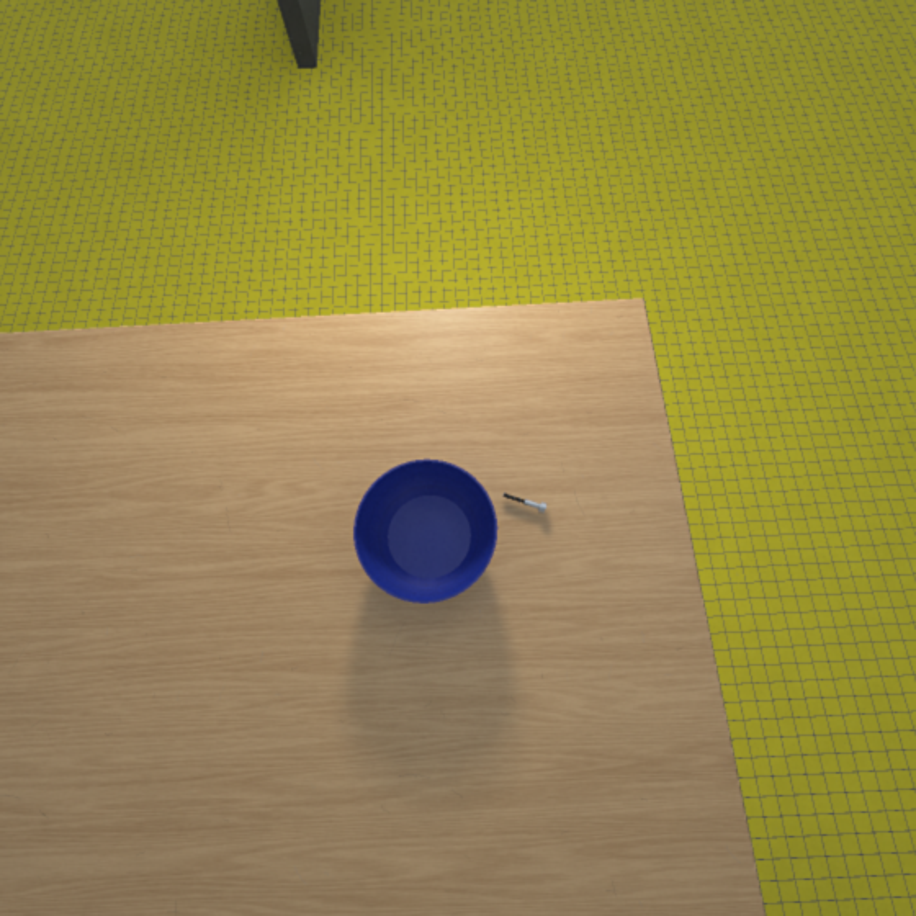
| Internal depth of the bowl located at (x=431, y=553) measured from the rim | 1.8 inches |
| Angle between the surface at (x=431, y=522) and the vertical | 90 degrees |
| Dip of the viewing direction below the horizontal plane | 72 degrees |
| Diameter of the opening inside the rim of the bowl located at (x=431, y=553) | 4.8 inches |
